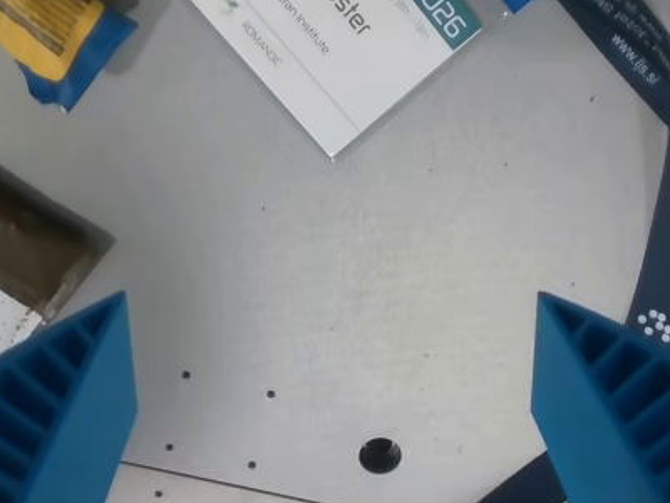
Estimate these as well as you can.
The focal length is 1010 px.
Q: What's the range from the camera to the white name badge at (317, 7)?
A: About 36.0 cm from the camera.
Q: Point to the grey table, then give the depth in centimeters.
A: (302, 277), 39.8 cm
